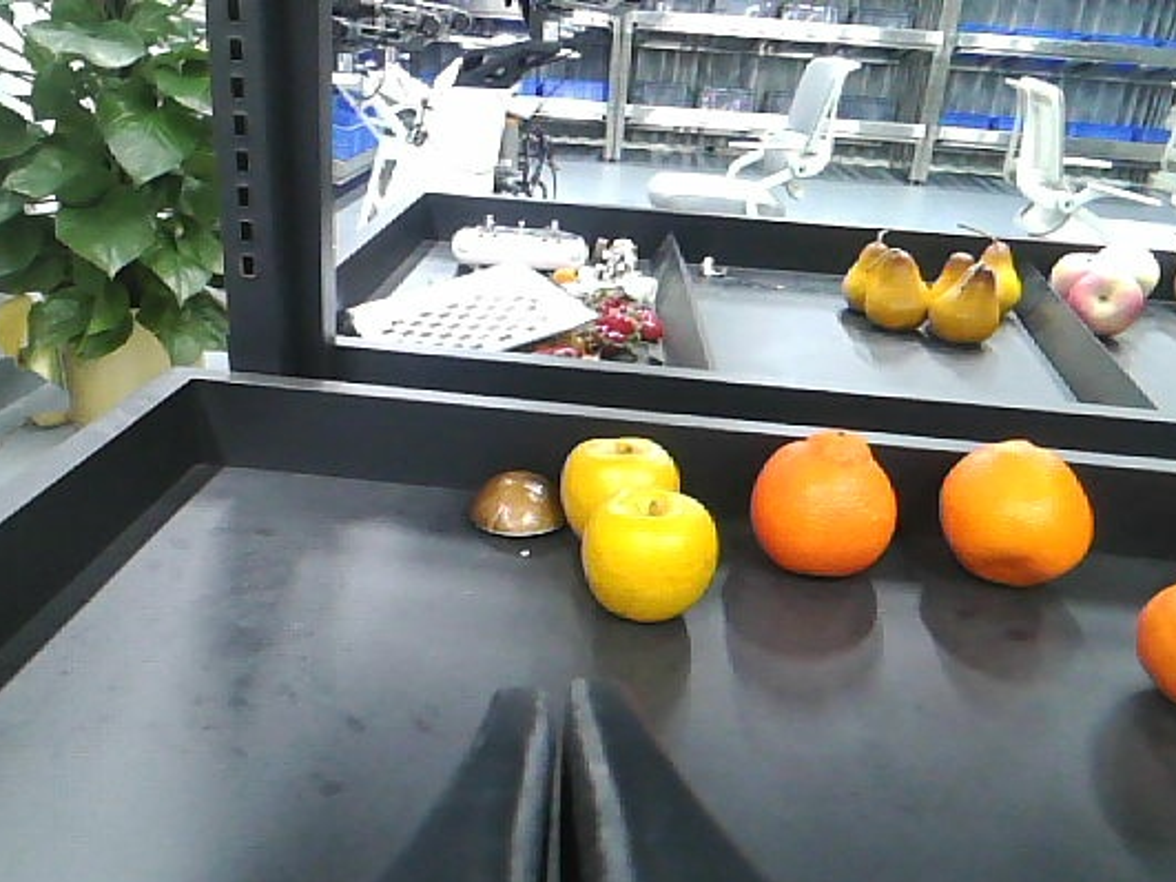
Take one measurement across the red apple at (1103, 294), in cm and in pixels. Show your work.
Physical size ≈ 8.5 cm
Edge pixels: (1084, 275), (1131, 322)
Size in pixels = √((1131 - 1084)² + (322 - 275)²) = 66 px
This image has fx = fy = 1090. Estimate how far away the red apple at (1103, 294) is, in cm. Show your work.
Depth = focal length × physical size / size in pixels = 1090 × 8.5 / 66 = 140.4 cm
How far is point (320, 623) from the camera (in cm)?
64.8
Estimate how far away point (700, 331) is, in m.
1.10
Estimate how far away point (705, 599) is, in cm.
71.0
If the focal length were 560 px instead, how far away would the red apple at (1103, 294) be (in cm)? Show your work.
Depth = focal length × physical size / size in pixels = 560 × 8.5 / 66 = 72.1 cm
